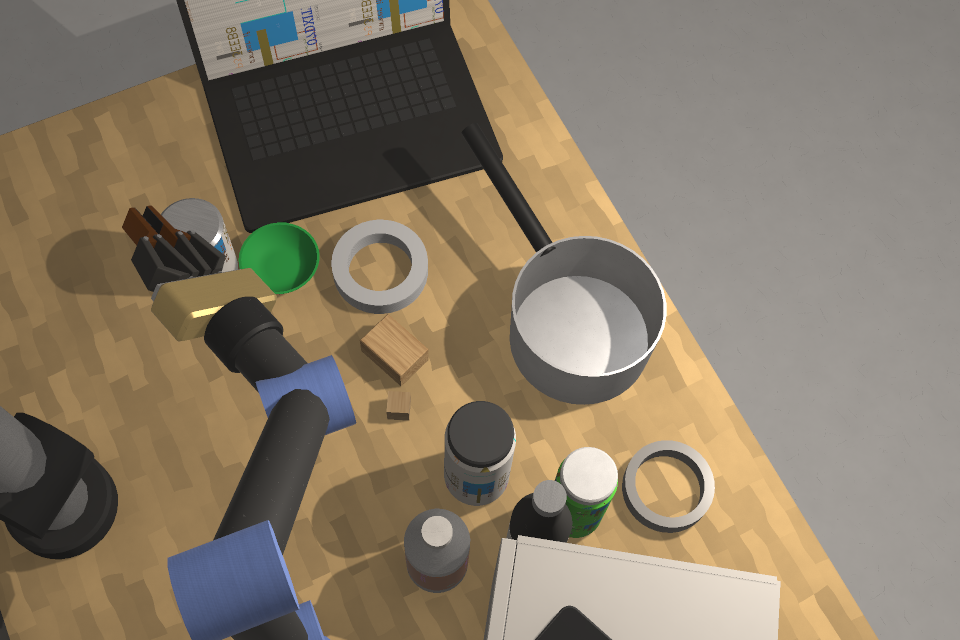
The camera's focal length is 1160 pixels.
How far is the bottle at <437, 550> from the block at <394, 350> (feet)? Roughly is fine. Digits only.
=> 1
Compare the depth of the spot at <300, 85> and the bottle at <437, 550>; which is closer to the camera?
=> bottle at <437, 550>
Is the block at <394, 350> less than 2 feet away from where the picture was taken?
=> No
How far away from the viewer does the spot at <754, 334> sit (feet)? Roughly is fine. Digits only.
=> 8
